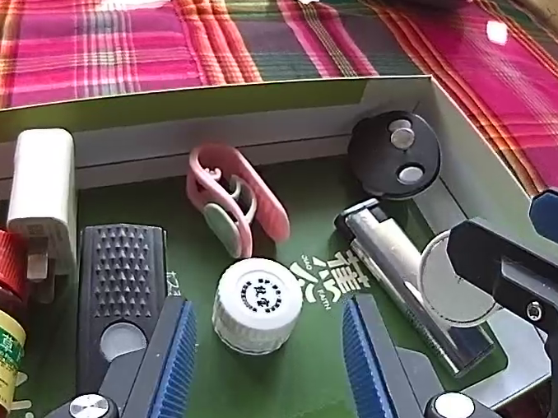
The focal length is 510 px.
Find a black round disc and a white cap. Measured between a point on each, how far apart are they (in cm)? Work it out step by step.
Black round disc: pixel (396, 154), depth ≈ 21.7 cm
White cap: pixel (256, 304), depth ≈ 15.3 cm
Gap in the image plane ≈ 7.8 cm
Depth gap = 21.7 − 15.3 = 6.4 cm
Distance = √(gap in the image plane² + depth gap²) = √(7.8² + 6.4²) = 10.1 cm
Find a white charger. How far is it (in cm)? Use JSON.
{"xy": [43, 188], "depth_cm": 14.8}
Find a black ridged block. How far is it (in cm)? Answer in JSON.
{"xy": [119, 279], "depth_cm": 14.4}
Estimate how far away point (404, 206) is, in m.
0.219
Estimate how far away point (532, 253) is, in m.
0.122
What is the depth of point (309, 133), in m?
0.224
